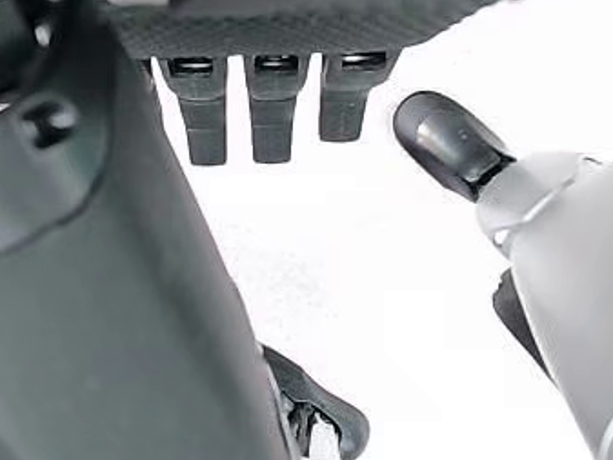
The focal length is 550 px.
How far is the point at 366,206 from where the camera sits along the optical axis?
599 millimetres

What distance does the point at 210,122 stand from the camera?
163 mm

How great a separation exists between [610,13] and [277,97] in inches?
19.46

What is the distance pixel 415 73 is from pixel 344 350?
11.93 inches

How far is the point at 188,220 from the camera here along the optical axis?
61 millimetres

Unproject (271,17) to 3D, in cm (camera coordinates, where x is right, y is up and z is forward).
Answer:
(-0.5, 3.3, 8.4)

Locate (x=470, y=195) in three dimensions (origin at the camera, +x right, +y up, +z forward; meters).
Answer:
(0.149, 0.033, 0.551)

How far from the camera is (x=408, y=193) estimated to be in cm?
59.4

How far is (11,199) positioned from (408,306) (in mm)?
593

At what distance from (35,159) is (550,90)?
593mm

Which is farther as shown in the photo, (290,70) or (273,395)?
(290,70)

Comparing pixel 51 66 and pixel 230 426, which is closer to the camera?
pixel 51 66

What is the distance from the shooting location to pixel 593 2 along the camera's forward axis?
55.0cm

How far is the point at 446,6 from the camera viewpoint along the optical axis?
0.244ft

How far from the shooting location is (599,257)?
0.171 metres

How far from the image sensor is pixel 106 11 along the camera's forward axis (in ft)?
0.199

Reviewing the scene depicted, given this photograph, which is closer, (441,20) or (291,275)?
(441,20)

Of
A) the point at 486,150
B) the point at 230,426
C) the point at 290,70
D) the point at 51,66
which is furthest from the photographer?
the point at 486,150

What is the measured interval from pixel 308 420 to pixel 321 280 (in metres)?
0.147

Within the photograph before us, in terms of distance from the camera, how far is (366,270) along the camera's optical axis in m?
0.612

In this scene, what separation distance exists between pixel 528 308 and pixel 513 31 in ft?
1.431

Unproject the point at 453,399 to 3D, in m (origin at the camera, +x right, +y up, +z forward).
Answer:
(0.154, -0.183, 0.636)

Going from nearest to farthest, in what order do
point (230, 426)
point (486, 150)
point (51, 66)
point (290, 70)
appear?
point (51, 66), point (230, 426), point (290, 70), point (486, 150)
